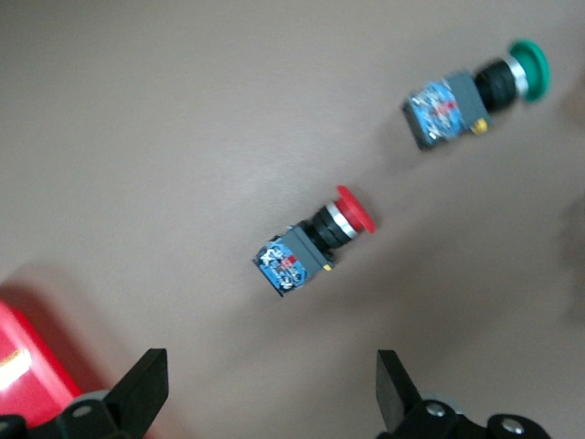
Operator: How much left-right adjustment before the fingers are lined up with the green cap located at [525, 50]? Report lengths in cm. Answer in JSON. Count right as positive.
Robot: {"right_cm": 14.5}
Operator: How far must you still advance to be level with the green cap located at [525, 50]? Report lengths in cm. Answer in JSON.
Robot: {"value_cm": 5.6}
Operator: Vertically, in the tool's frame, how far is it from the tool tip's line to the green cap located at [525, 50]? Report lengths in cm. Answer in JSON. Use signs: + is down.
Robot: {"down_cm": -15.9}
